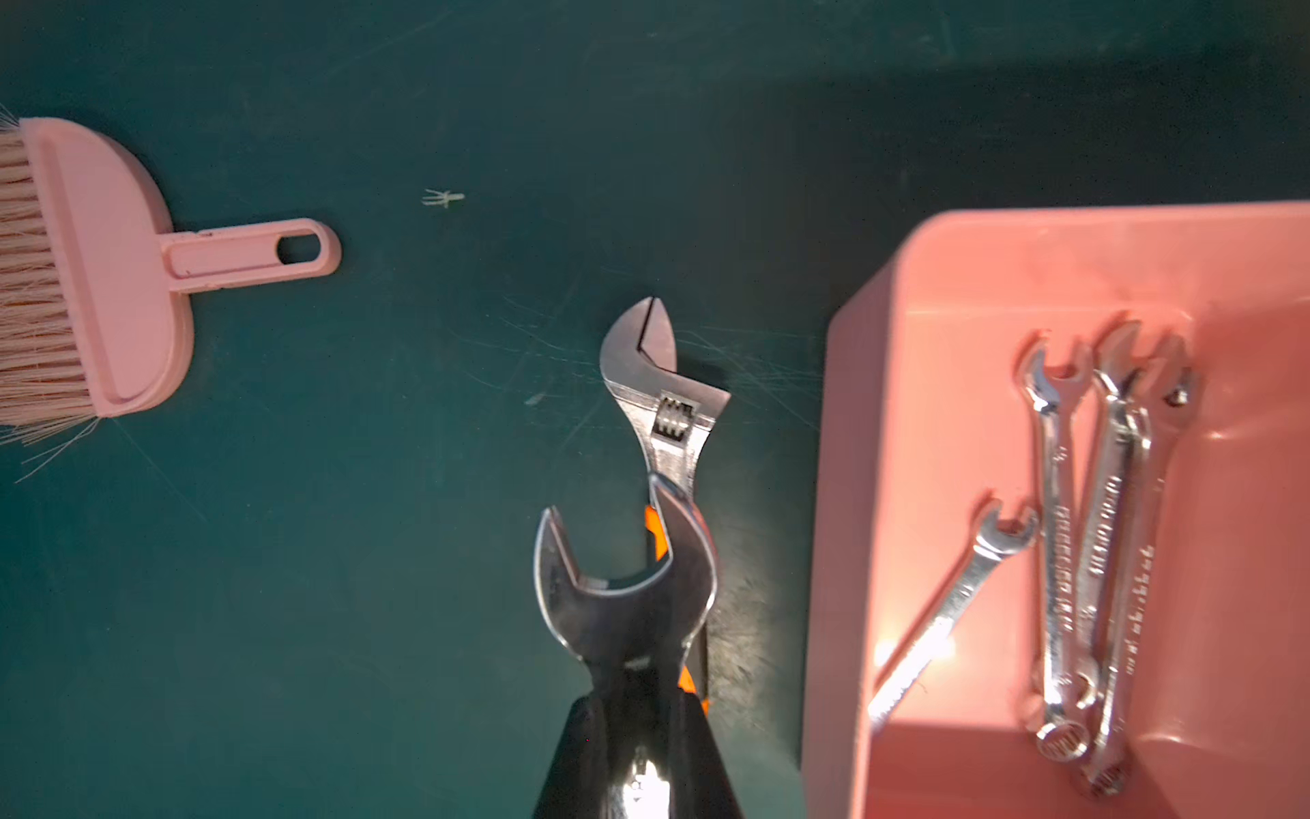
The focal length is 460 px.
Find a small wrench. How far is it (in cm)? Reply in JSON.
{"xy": [1053, 394], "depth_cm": 18.3}
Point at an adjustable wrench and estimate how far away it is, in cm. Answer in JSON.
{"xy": [1167, 385], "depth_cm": 17.7}
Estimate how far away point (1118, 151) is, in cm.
17.1
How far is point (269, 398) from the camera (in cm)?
22.2
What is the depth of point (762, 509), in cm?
20.4
